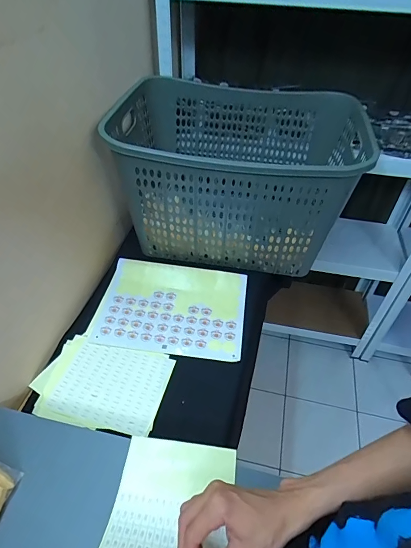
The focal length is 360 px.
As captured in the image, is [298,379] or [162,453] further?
[298,379]

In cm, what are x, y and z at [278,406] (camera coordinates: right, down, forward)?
(31.4, 56.4, 152.8)

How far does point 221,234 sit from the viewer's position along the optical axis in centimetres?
83.1

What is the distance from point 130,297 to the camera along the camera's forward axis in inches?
33.51

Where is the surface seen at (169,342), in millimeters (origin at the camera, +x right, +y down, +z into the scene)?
(-79, 147, 771)

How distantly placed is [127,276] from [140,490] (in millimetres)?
485

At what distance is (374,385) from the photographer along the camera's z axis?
1.74m

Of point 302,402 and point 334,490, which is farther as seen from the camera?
point 302,402

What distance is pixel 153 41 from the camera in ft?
3.18

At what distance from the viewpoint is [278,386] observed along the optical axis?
5.184ft

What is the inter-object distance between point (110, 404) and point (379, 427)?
1265 mm

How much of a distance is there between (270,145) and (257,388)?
1.02 metres

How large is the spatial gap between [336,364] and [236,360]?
3.840 ft

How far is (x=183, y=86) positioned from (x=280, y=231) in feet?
1.74

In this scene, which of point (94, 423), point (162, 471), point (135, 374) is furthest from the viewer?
point (135, 374)

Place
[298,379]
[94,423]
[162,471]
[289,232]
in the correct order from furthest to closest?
[298,379] → [289,232] → [94,423] → [162,471]

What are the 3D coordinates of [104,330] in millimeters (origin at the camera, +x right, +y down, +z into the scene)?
(-221, 124, 784)

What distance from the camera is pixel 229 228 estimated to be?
2.665 feet

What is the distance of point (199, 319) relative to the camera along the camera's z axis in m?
0.81

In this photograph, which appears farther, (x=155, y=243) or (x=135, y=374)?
(x=155, y=243)

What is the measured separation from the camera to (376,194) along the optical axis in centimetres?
126.2

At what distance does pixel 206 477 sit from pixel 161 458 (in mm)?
72

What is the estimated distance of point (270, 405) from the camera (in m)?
1.53
